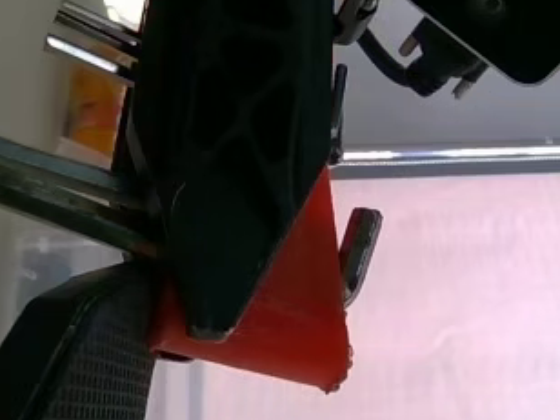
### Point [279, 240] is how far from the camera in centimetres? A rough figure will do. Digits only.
10

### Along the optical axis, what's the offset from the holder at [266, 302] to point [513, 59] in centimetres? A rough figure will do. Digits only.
6

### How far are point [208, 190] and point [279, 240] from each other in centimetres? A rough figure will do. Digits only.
1

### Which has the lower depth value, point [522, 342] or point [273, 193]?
point [273, 193]

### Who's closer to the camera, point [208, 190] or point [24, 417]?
point [24, 417]

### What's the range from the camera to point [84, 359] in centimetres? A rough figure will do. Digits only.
7

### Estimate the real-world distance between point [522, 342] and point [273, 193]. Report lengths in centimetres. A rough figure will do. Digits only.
69

